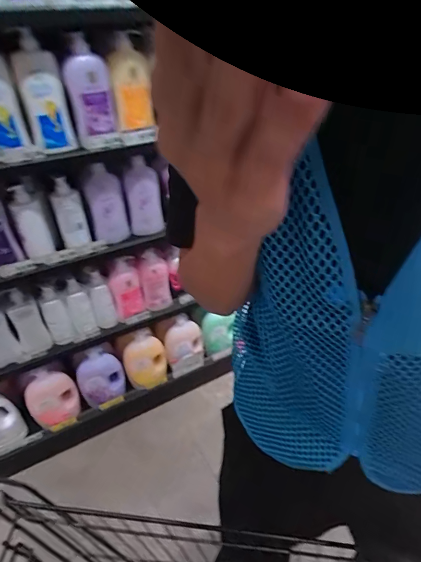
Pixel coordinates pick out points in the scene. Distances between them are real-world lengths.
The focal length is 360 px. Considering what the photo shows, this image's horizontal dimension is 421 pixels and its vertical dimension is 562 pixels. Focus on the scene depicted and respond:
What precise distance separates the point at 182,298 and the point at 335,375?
3.521 feet

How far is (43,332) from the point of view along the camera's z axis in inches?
47.24

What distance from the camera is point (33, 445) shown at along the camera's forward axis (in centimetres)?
135.5

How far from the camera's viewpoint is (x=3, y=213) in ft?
3.11

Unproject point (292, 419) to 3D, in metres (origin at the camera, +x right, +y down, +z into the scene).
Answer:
(0.101, 0.172, 0.443)

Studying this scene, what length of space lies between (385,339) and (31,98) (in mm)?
925

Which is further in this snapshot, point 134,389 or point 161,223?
point 134,389

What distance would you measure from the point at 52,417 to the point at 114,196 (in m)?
0.87

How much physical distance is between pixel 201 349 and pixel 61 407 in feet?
1.93

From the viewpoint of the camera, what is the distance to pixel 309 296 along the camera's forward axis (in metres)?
0.29

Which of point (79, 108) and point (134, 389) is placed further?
point (134, 389)

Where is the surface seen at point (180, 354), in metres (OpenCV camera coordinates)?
(-0.127, 0.307, 1.495)

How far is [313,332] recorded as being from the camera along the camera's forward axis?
307mm

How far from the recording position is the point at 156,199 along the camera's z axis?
1126 millimetres

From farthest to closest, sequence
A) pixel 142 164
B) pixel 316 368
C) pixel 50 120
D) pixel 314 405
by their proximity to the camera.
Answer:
pixel 142 164, pixel 50 120, pixel 314 405, pixel 316 368

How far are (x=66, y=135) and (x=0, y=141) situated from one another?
0.499 feet

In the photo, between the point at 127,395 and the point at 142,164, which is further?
the point at 127,395

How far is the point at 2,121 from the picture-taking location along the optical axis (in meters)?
0.82

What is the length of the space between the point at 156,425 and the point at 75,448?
1.092ft

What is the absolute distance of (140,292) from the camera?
130.6cm

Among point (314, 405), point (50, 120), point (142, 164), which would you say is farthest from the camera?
point (142, 164)

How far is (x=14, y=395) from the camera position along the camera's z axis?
1291 mm

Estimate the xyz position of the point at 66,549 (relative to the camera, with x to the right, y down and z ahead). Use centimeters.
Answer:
(-25.2, 46.9, 62.3)
